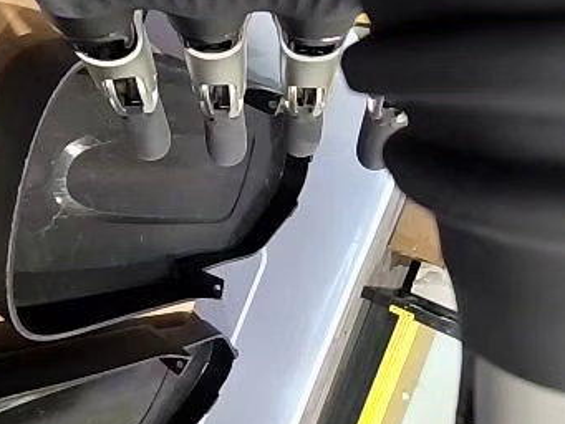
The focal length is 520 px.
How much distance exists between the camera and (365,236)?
1.603 ft

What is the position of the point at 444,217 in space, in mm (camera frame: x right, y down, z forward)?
(19, 1, 62)

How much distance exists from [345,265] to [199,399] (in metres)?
0.19

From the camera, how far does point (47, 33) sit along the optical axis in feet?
0.92

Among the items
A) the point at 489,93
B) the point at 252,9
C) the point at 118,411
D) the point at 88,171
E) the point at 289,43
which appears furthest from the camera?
the point at 118,411

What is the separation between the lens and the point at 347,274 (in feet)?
1.60

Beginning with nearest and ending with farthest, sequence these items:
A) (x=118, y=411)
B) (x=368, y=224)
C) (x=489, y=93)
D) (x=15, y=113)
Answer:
(x=489, y=93), (x=15, y=113), (x=118, y=411), (x=368, y=224)

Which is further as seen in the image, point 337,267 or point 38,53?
point 337,267

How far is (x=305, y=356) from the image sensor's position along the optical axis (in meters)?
0.48

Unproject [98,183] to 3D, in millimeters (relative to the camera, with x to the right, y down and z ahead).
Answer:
(-121, -19, 338)

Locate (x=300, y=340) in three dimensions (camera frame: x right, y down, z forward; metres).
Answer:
(0.017, 0.123, 0.485)

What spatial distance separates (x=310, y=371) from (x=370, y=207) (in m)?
0.16

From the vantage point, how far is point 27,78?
0.25 metres

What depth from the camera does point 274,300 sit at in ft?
1.64

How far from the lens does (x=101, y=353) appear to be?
327mm

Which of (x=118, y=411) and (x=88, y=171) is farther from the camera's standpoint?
(x=118, y=411)

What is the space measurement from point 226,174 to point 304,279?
133 mm

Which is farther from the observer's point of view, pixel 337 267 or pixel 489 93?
pixel 337 267

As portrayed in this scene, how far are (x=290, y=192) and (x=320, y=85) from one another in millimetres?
336

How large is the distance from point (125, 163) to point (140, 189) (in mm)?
24

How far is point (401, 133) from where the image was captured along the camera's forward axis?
0.235ft

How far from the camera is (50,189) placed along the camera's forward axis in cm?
31.0

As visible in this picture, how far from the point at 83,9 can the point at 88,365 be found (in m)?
0.26
